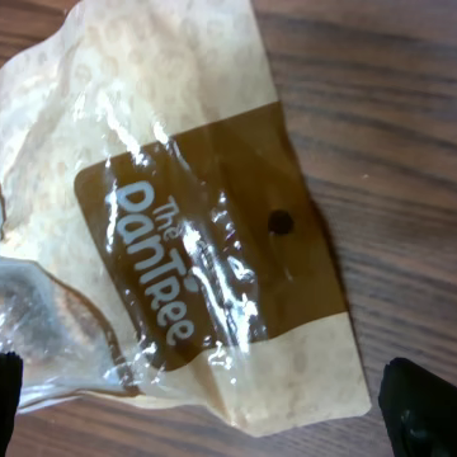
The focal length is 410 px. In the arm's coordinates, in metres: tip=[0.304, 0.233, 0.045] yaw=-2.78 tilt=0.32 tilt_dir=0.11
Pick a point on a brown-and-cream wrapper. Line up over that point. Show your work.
Brown-and-cream wrapper: pixel (112, 165)
Going straight down, the gripper lands at: (240, 297)
Gap right in the picture ≈ -0.041 m
Gap up in the picture ≈ 0.040 m
Picture right, in the arm's axes = (cos(yaw), sin(yaw)) = (cos(-2.78), sin(-2.78)) = (-0.935, -0.354)
Picture up, in the arm's axes = (-sin(yaw), cos(yaw)) = (0.354, -0.935)
Move = gap right × picture right + gap up × picture up = -0.041 × (-0.935, -0.354) + 0.040 × (0.354, -0.935) = (0.052, -0.023) m
Target = tip + move = (0.304, 0.233) + (0.052, -0.023) = (0.356, 0.210) m
Length of the move = √(0.052² + (-0.023)²) = 0.057 m
Lined up to begin with (within 0.02 m)? 0.057 ≥ 0.02, so no
